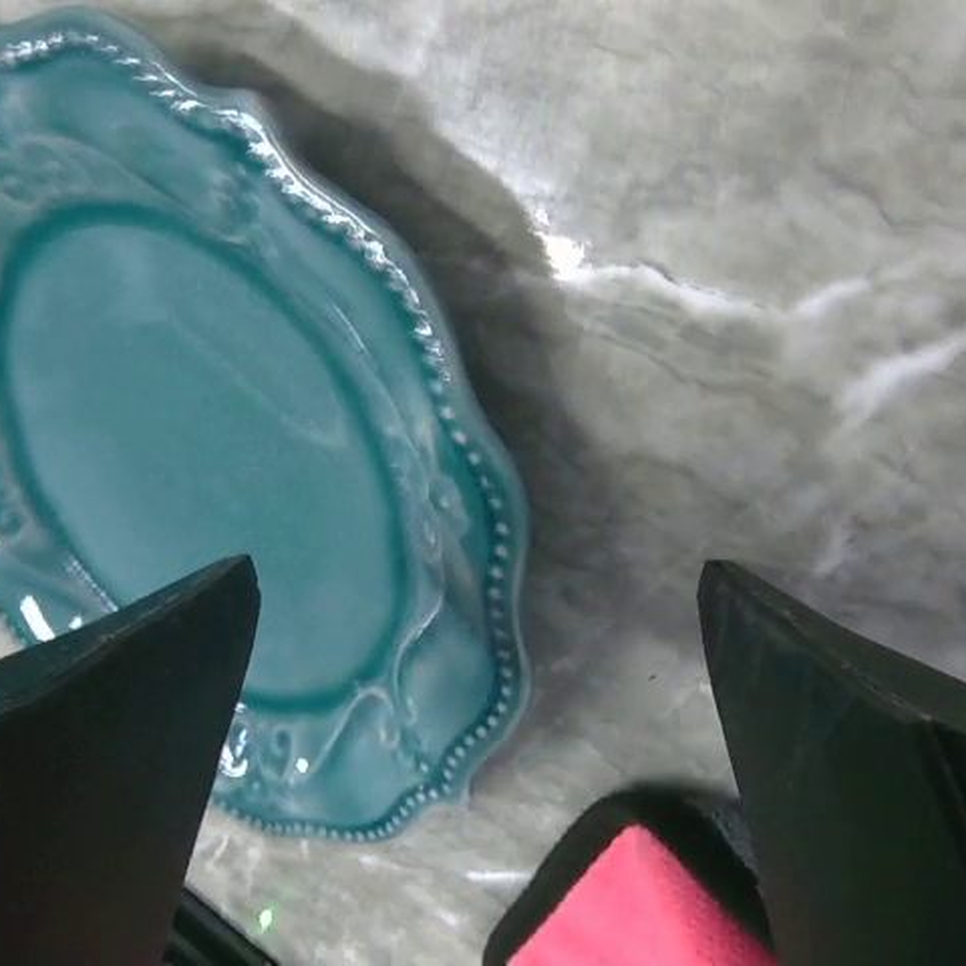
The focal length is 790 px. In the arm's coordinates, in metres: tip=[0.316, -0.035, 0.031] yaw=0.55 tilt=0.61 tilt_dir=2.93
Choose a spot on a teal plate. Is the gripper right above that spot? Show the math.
Teal plate: pixel (162, 357)
Where the gripper would land: (474, 576)
Offset right in the picture: about -0.092 m
Offset up in the picture: about 0.026 m
Picture right, in the arm's axes = (cos(yaw), sin(yaw)) = (cos(0.55), sin(0.55)) = (0.853, 0.523)
Picture up, in the arm's axes = (-sin(yaw), cos(yaw)) = (-0.523, 0.853)
Move = offset right * picture right + offset up * picture up = -0.092 * (0.853, 0.523) + 0.026 * (-0.523, 0.853) = (-0.092, -0.026) m
Target = tip + move = (0.316, -0.035) + (-0.092, -0.026) = (0.224, -0.061) m
Distance to move = sqrt((-0.092)^2 + (-0.026)^2) = 0.096 m
Lined up (within 0.02 m)? 0.096 >= 0.02, so no
